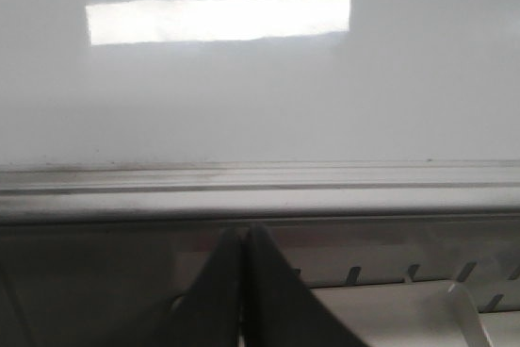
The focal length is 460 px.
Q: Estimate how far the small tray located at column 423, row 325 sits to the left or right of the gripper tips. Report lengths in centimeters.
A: right: 12.4 centimeters
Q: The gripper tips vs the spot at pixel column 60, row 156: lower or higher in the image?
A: lower
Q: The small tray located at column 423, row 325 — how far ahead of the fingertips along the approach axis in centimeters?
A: 15.5 centimeters
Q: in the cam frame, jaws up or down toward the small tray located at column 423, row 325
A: down
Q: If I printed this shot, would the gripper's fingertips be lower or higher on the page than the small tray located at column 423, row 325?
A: higher
